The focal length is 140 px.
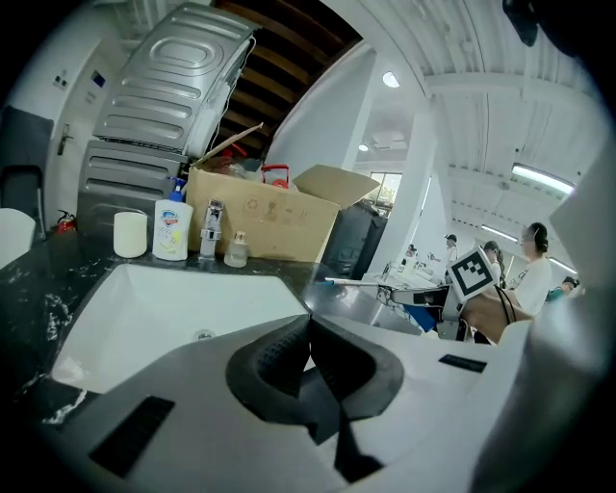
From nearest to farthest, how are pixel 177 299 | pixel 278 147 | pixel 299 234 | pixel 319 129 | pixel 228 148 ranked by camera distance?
pixel 177 299 → pixel 299 234 → pixel 228 148 → pixel 319 129 → pixel 278 147

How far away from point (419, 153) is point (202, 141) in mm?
1898

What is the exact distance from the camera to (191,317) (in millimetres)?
186

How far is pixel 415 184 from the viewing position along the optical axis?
1229 millimetres

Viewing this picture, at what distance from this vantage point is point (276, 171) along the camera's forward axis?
1.761 feet

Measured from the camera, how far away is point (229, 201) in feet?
1.283

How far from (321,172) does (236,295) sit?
89.2 cm

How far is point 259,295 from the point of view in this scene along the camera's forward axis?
325 mm

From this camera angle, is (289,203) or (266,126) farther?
(266,126)

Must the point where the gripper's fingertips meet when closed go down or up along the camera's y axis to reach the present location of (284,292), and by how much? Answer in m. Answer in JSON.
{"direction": "down", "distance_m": 0.070}

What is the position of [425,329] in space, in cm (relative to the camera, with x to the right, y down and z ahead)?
(23.4, 16.7, 21.9)

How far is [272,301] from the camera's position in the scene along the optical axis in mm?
317

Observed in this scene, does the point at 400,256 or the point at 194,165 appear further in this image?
the point at 400,256

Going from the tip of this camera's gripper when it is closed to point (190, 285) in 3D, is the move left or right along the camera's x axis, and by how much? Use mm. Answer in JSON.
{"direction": "left", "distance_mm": 262}

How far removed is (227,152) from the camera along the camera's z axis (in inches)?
25.02

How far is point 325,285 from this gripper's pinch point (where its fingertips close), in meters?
0.390

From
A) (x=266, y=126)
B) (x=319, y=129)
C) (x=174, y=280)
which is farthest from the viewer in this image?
(x=266, y=126)

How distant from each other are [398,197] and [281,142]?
1.720m

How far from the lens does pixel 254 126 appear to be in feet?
4.920

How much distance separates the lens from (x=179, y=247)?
301 millimetres

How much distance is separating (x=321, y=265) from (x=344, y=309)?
1.114 feet

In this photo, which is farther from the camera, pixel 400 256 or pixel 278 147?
pixel 278 147

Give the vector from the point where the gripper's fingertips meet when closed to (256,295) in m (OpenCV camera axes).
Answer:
(-0.129, 0.062, 0.212)

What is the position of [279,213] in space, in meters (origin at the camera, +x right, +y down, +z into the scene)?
(-0.097, -0.111, 0.480)

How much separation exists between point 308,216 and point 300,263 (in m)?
0.209

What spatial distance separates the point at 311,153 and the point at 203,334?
1.378 m

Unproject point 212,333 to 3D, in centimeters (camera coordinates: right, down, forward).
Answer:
(-14.5, 13.3, 17.7)
